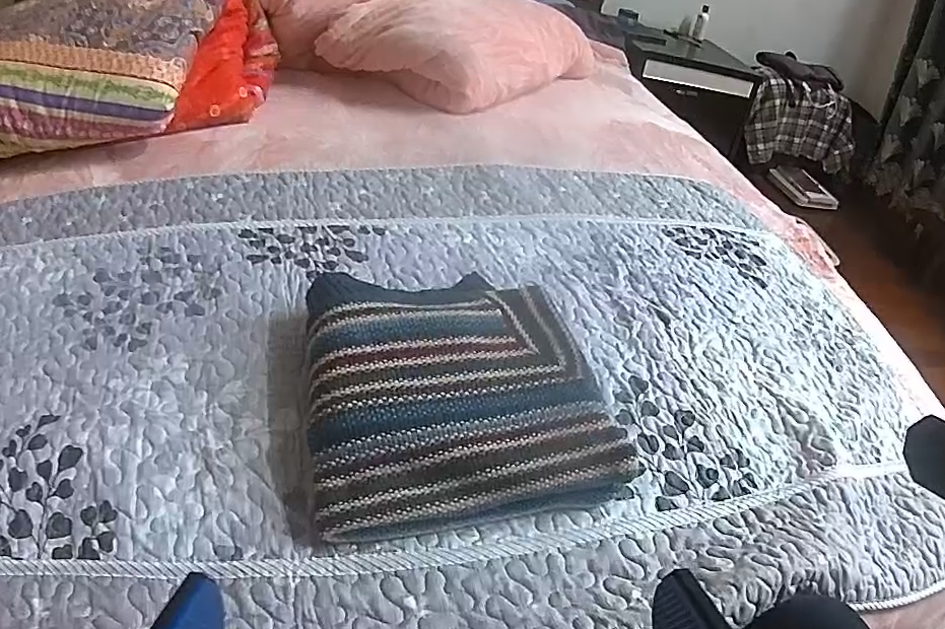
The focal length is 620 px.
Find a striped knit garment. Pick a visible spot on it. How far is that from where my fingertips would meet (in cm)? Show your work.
Where the fingertips would meet: pixel (432, 569), depth ≈ 13.1 cm
Striped knit garment: pixel (452, 406), depth ≈ 52.1 cm
Forward = object depth - fingertip depth = 52.1 - 13.1 = 39.0 cm
Right of the fingertips ≈ 1.6 cm
Down from the fingertips ≈ -3.6 cm
Distance = √(forward² + right² + down²) = √(39.0² + 1.6² + (-3.6)²) = 39.2 cm
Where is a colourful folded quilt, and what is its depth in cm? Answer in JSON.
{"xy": [74, 74], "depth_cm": 75.8}
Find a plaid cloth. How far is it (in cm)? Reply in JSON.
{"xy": [804, 119], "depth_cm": 191.3}
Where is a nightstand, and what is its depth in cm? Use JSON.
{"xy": [701, 66], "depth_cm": 167.9}
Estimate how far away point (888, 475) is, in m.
0.590
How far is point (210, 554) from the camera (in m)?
0.471
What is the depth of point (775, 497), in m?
0.554
